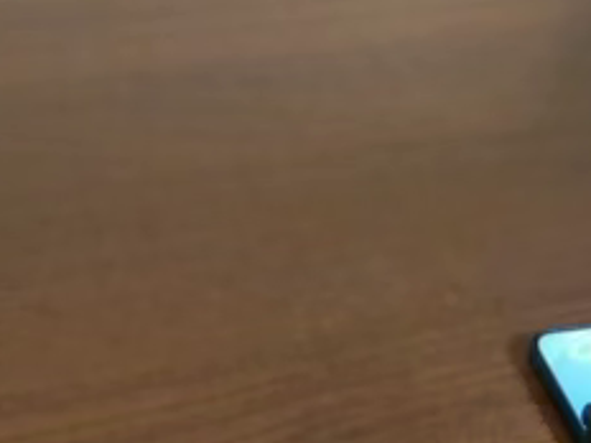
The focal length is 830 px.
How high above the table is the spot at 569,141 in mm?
0 mm
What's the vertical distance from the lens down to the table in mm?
246 mm
